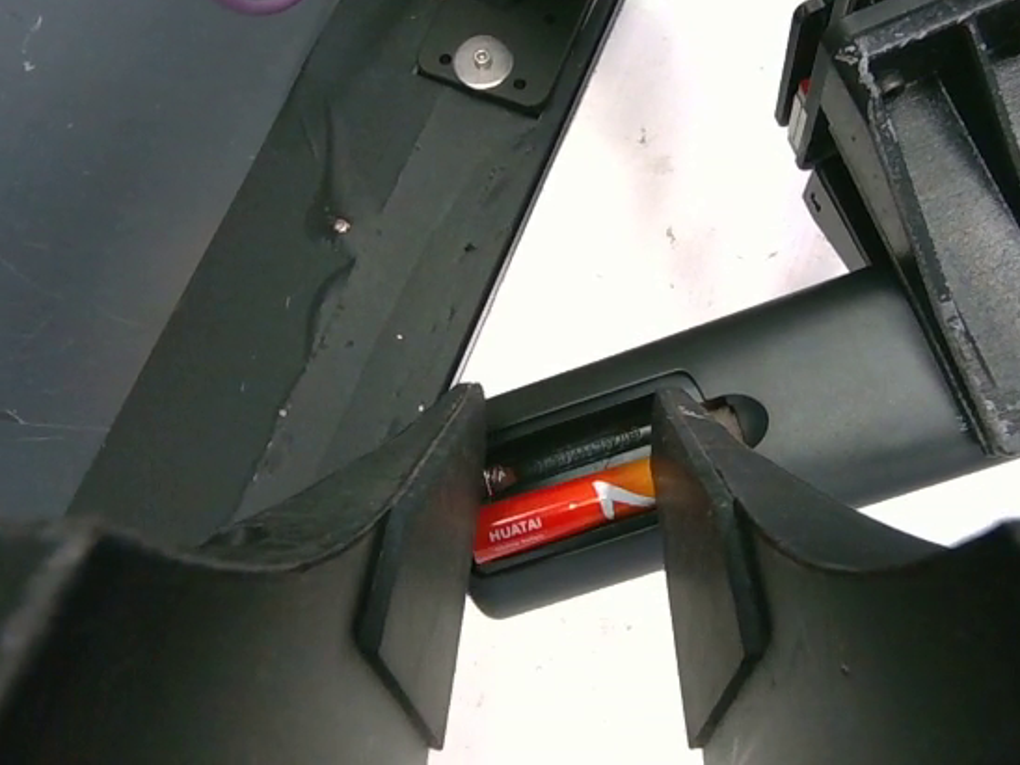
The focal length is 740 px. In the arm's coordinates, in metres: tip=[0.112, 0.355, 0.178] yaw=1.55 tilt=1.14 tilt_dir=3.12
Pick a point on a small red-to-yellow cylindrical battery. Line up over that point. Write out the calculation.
Small red-to-yellow cylindrical battery: pixel (516, 523)
Where the gripper would land: (566, 412)
Offset right in the picture ~ -0.010 m
Offset up in the picture ~ -0.022 m
Picture right, in the arm's axes = (cos(yaw), sin(yaw)) = (cos(1.55), sin(1.55)) = (0.021, 1.000)
Picture up, in the arm's axes = (-sin(yaw), cos(yaw)) = (-1.000, 0.021)
Move = offset right * picture right + offset up * picture up = -0.010 * (0.021, 1.000) + (-0.022) * (-1.000, 0.021) = (0.022, -0.010) m
New position = tip + move = (0.112, 0.355) + (0.022, -0.010) = (0.134, 0.345) m
Length of the move = sqrt(0.022**2 + (-0.010)**2) = 0.024 m
Lined up before moving (within 0.02 m)? 0.024 >= 0.02, so no
